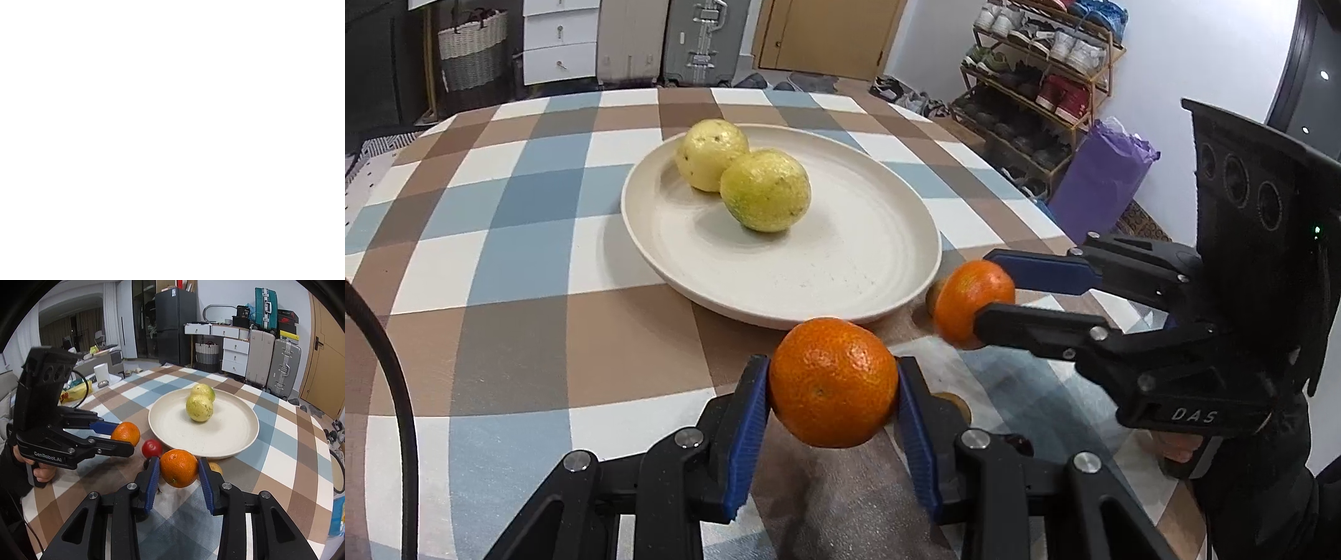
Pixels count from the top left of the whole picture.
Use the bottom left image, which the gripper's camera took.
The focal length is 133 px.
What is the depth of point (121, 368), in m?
1.765
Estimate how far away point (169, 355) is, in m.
2.211
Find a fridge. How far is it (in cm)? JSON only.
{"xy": [176, 325], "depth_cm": 170.6}
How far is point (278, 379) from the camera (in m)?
1.339
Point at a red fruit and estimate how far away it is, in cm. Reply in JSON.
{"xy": [152, 448], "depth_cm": 17.0}
